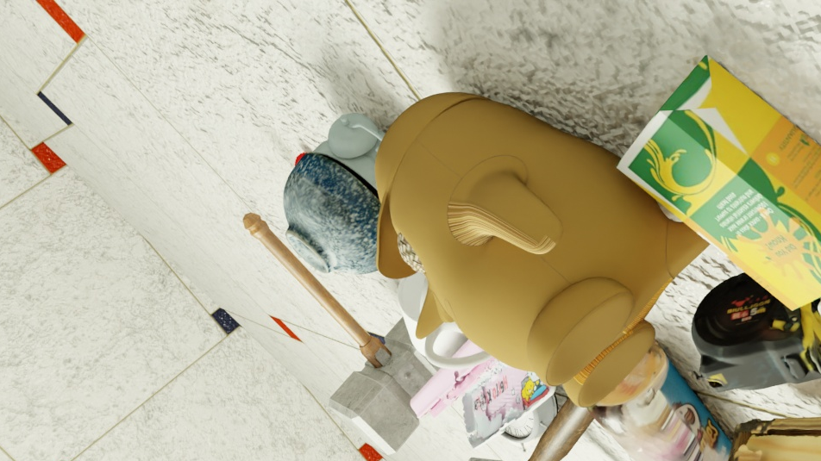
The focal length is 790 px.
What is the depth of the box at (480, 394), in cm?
80.3
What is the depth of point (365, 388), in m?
0.876
